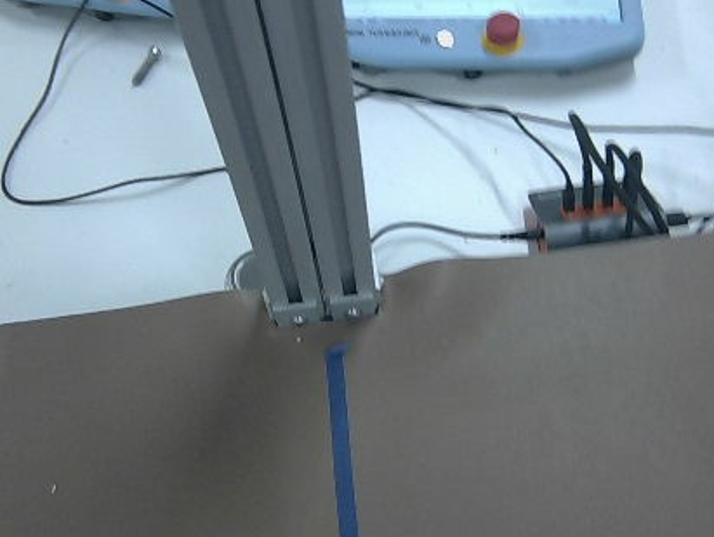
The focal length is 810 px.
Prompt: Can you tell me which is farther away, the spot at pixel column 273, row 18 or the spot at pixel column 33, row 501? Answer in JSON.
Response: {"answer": "spot at pixel column 33, row 501"}

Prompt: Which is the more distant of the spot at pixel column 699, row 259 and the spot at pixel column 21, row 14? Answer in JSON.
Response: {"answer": "spot at pixel column 21, row 14"}

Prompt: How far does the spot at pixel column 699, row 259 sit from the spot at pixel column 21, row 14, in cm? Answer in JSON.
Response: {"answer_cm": 68.7}

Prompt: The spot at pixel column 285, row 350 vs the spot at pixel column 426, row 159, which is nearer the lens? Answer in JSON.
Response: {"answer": "spot at pixel column 285, row 350"}

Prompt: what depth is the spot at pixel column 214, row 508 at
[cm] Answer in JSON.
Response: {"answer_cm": 44.2}

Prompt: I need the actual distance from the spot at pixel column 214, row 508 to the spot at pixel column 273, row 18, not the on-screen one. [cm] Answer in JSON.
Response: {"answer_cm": 26.7}

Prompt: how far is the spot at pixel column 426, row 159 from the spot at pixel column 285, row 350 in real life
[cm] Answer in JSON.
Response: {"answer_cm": 27.5}

